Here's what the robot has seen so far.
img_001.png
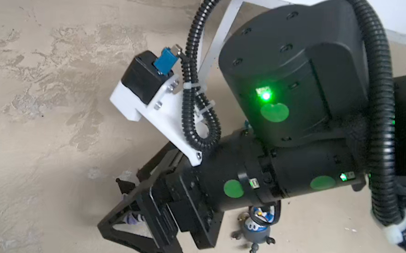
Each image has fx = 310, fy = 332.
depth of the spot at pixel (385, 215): 18.8 centimetres.
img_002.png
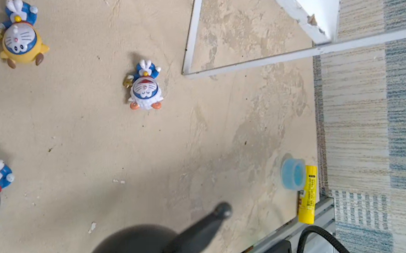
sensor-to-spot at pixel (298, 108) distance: 61.2 centimetres.
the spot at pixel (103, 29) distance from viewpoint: 29.2 centimetres.
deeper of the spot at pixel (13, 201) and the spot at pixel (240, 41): The spot at pixel (240, 41).
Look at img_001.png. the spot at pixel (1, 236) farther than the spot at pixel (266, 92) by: 10.1 centimetres.
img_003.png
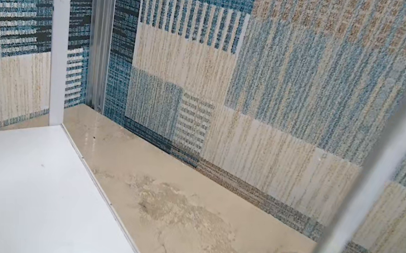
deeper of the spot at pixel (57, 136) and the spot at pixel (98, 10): The spot at pixel (98, 10).
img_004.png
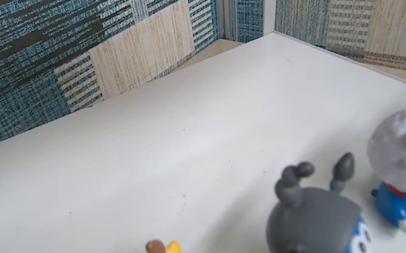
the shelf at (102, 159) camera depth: 18.4 centimetres.
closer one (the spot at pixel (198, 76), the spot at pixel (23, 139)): The spot at pixel (23, 139).
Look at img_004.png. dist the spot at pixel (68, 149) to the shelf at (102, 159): 3.0 centimetres.
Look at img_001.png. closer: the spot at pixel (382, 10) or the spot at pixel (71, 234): The spot at pixel (71, 234).
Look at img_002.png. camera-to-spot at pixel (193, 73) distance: 36.4 centimetres.
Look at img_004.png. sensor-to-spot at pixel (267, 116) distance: 20.3 centimetres.
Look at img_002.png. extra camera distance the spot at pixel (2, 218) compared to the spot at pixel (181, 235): 13.0 centimetres.
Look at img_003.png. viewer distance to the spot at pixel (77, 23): 58.7 centimetres.
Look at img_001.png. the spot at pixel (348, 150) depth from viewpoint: 20.8 centimetres.
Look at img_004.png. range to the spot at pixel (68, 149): 19.5 centimetres.
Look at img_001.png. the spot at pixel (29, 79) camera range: 37.6 centimetres.
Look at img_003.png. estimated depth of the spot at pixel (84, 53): 63.1 centimetres.
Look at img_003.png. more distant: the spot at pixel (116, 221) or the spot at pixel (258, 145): The spot at pixel (258, 145).
